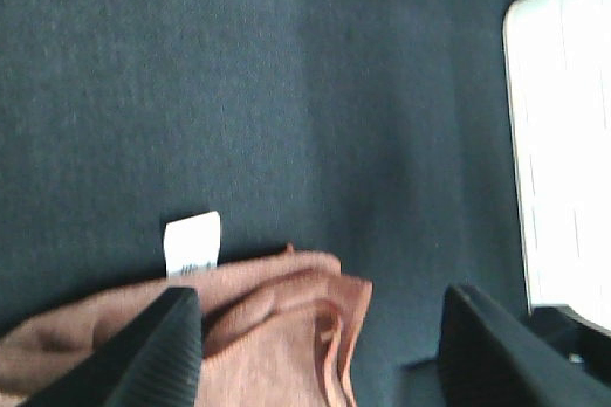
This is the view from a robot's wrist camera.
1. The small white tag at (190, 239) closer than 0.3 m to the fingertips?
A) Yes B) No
A
